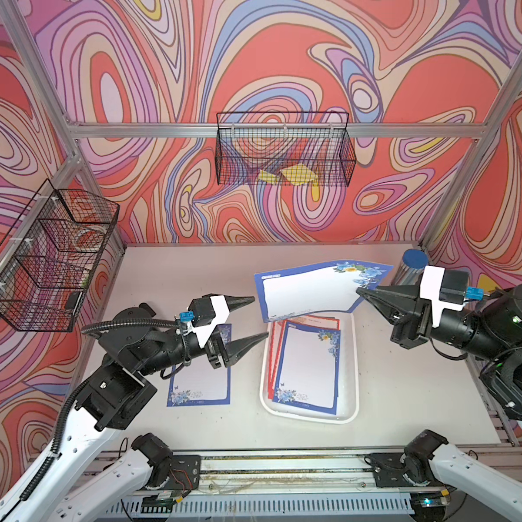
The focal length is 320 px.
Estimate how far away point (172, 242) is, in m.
1.26
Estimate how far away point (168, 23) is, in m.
0.75
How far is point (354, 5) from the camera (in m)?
0.73
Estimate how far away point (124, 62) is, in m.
0.80
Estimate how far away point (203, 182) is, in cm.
106.9
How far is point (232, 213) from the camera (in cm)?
116.2
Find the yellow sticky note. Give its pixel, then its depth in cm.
(297, 174), 92.6 cm
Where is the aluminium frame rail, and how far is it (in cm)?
(75, 129), 89.0 cm
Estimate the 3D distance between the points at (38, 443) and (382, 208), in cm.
125.1
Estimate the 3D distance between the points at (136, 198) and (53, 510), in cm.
91.5
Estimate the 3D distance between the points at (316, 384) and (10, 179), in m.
0.90
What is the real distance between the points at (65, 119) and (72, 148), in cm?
8.8
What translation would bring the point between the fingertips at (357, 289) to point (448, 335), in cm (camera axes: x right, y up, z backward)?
10.9, -6.0, 4.5
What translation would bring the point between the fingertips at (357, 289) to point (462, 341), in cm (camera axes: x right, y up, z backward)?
13.5, -7.0, 3.5
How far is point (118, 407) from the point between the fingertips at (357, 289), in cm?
37.7
